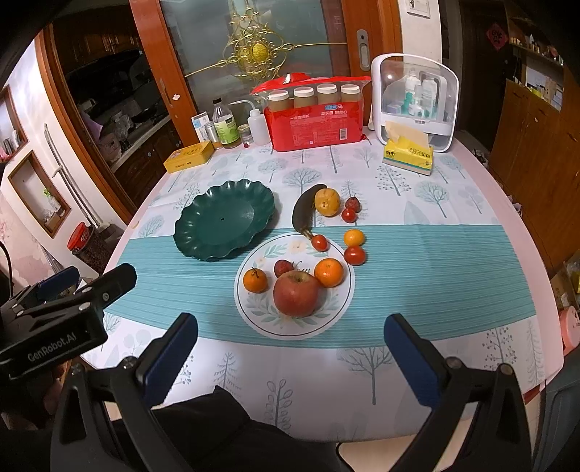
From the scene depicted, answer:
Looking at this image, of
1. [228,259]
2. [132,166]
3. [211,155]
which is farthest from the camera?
[132,166]

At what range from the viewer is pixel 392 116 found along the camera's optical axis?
1.593ft

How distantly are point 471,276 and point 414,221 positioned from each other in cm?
16.3

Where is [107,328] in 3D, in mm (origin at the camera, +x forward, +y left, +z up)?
(358, 423, -181)

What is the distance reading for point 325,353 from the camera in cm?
28.6

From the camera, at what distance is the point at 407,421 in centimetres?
19.9

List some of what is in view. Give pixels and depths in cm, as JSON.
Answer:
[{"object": "tree-patterned tablecloth", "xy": [416, 254], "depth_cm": 35.3}]

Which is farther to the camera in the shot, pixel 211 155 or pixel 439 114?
pixel 211 155

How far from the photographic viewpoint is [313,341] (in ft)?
0.984

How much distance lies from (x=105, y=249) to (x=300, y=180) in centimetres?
146.9

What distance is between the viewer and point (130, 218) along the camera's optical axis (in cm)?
120.1

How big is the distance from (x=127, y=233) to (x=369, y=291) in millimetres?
683

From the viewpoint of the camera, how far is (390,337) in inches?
4.13

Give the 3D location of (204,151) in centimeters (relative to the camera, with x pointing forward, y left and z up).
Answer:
(68.7, 30.5, 34.8)

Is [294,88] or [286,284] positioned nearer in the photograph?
[286,284]

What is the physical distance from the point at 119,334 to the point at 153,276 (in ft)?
0.521

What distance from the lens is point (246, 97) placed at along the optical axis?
0.682 meters

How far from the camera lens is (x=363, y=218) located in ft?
1.389
